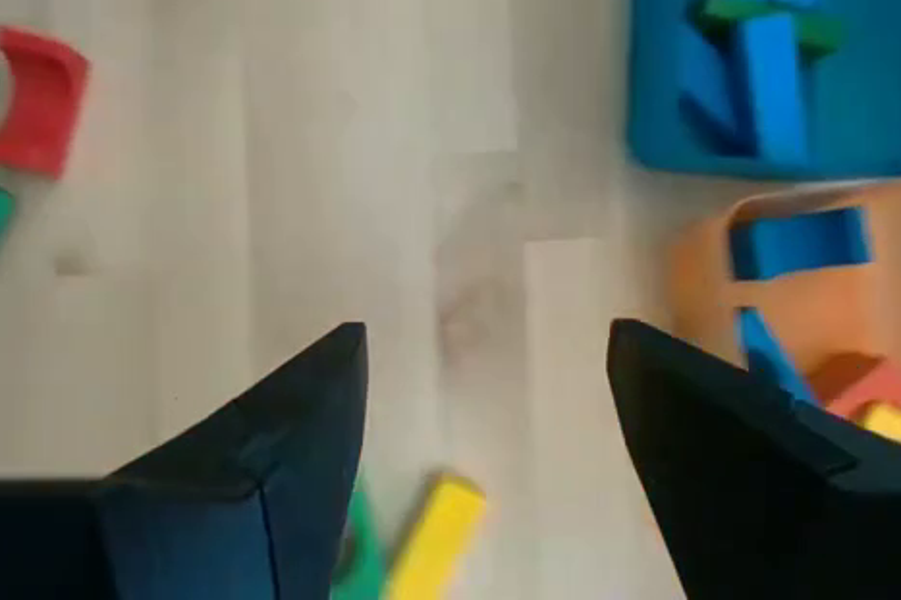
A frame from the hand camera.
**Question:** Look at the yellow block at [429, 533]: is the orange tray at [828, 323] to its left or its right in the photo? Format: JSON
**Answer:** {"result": "right"}

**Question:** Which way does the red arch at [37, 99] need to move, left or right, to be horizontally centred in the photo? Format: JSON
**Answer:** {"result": "right"}

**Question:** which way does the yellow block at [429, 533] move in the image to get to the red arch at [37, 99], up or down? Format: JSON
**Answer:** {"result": "up"}

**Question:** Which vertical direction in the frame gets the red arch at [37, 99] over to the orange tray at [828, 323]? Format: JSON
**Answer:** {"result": "down"}

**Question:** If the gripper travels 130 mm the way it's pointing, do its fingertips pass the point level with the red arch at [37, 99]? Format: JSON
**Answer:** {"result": false}

